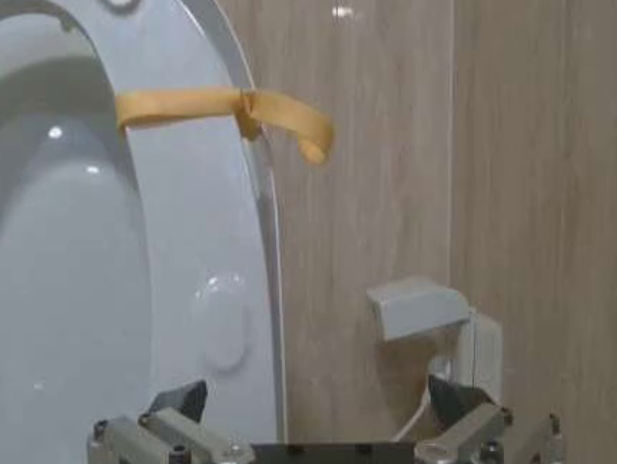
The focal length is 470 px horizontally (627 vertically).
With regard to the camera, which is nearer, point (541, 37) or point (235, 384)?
point (235, 384)

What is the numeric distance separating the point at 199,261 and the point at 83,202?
0.147 m

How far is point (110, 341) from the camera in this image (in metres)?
0.369

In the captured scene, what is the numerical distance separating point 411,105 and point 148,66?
0.426 m

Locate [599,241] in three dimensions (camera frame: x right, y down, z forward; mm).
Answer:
(278, 7, 440)

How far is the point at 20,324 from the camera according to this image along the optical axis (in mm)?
360

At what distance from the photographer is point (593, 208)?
1.473 feet

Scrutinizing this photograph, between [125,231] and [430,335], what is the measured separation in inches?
16.65

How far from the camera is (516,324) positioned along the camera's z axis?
577mm

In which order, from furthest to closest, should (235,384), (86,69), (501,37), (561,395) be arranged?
1. (501,37)
2. (561,395)
3. (86,69)
4. (235,384)

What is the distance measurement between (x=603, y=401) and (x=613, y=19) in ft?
0.875

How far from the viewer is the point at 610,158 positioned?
427 millimetres

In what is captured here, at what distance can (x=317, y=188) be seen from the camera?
651 mm

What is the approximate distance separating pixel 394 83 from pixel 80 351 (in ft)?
1.624

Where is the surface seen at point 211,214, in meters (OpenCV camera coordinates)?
(-0.067, -0.009, 0.316)

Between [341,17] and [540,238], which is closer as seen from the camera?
[540,238]

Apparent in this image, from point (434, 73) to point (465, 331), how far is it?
0.288 metres

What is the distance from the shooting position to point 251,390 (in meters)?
0.286

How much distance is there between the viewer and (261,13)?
663 millimetres

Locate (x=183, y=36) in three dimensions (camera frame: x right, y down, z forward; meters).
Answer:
(-0.096, -0.113, 0.354)

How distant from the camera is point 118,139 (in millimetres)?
384

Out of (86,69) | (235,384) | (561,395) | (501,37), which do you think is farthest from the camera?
(501,37)

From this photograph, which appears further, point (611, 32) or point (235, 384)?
point (611, 32)
